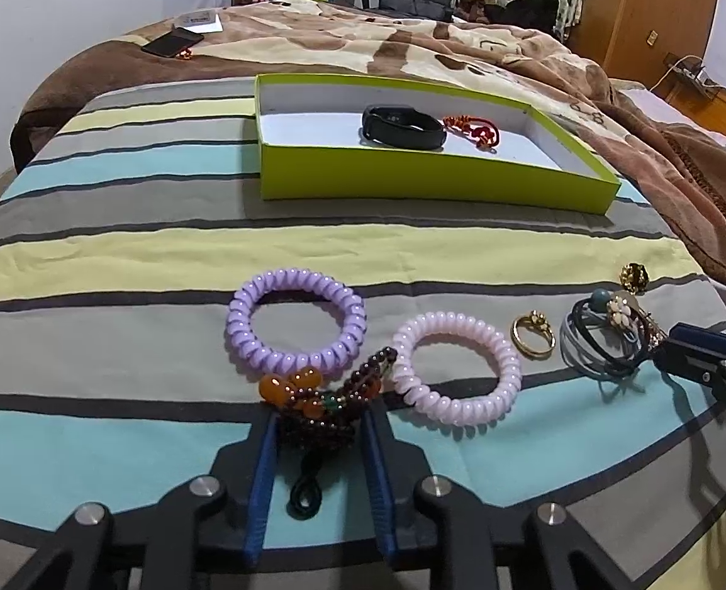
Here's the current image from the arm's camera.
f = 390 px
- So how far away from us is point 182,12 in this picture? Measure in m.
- approx. 1.525 metres
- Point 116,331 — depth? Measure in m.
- approx. 0.132 metres
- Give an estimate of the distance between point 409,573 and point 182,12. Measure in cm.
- approx. 237.7 centimetres
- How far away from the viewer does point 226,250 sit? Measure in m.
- approx. 0.173 metres
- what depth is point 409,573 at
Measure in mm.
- approx. 93 millimetres
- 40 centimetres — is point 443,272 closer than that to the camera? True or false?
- true
